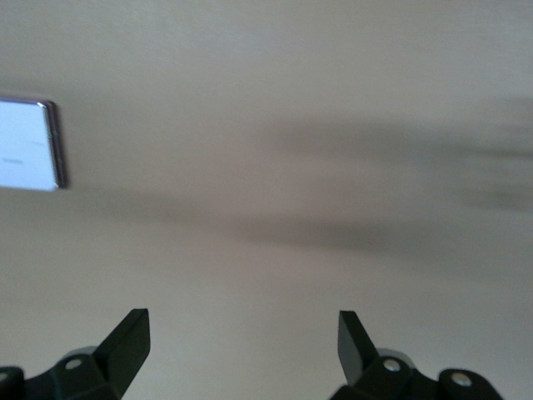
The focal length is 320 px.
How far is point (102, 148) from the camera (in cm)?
31.5
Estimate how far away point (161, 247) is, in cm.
35.2
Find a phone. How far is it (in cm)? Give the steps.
Position in the image: (32, 162)
Edges: (33, 99), (33, 189)
Span in the image = 189 − 99 = 90 px
Physical span ≈ 8.7 cm
Distance = focal length × physical span ÷ span in the image = 320 × 8.7 ÷ 90 = 30.9 cm
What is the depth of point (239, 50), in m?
0.275
